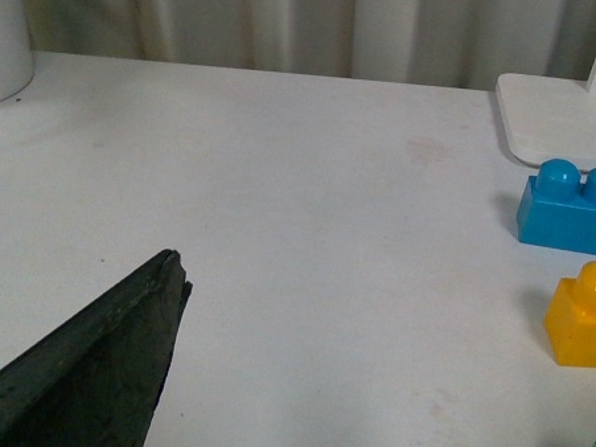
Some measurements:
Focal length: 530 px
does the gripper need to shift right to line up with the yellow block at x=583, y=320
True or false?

True.

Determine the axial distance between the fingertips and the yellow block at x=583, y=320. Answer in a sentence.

Depth-wise, along the approach, the yellow block at x=583, y=320 lies in front of the fingers by 12.1 cm.

